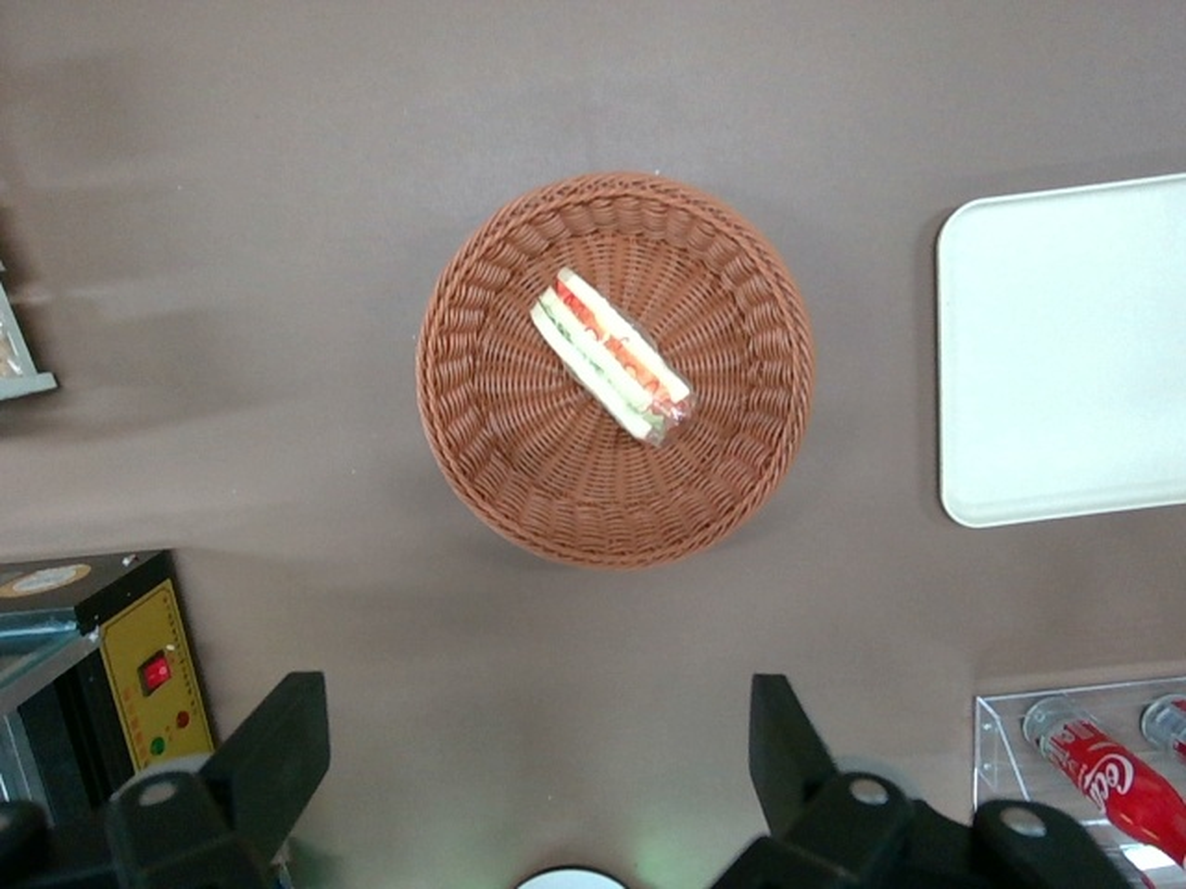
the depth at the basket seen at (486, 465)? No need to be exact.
About 574 millimetres.
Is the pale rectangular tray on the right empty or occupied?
The visible part of the tray is empty.
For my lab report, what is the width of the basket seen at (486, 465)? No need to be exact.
Roughly 291 millimetres.
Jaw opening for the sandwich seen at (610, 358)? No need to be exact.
About 51 millimetres across.
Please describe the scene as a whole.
A round wicker basket containing a wrapped sandwich sits near the centre of a plain greyish-brown surface. A pale rectangular tray lies to the right, with bottles bearing red labels in a clear container below it. A black appliance with a yellow control panel stands at the lower left, and two dark gripper fingers extend from the bottom edge.
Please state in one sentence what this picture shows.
The picture shows a wrapped sandwich in a round woven basket on a greyish-brown surface, with other objects around the edges and dark gripper fingers at the bottom.
